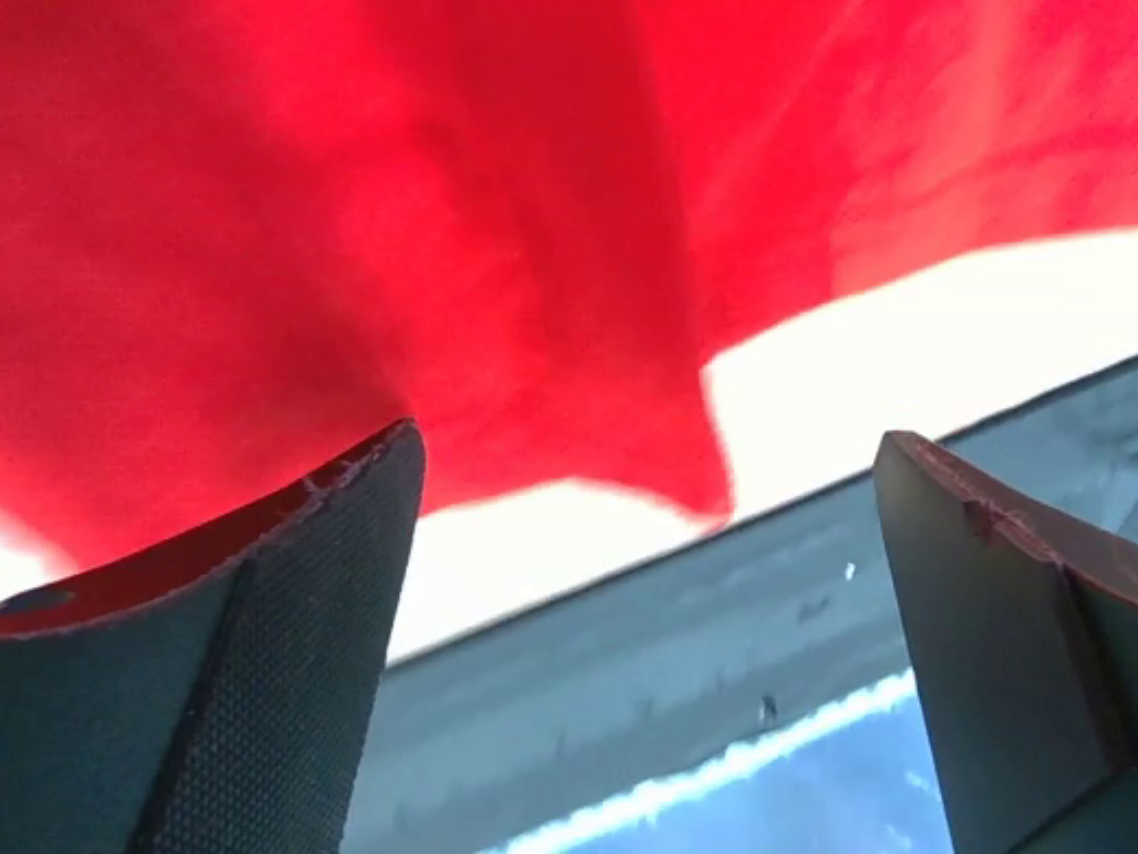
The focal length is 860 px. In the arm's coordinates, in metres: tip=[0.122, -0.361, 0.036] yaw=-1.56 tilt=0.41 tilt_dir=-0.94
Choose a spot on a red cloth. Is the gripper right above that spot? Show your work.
Red cloth: pixel (461, 116)
Spot straight below the gripper: (613, 355)
Error right in the image ≈ -0.022 m
Error up in the image ≈ 0.053 m
Image right, in the arm's axes = (cos(yaw), sin(yaw)) = (cos(-1.56), sin(-1.56)) = (0.011, -1.000)
Image up, in the arm's axes = (-sin(yaw), cos(yaw)) = (1.000, 0.011)
Move = error right × image right + error up × image up = -0.022 × (0.011, -1.000) + 0.053 × (1.000, 0.011) = (0.053, 0.023) m
Goal = tip + move = (0.122, -0.361) + (0.053, 0.023) = (0.175, -0.338) m
Distance to move = √(0.053² + 0.023²) = 0.058 m
Lined up (within 0.02 m)? 0.058 ≥ 0.02, so no
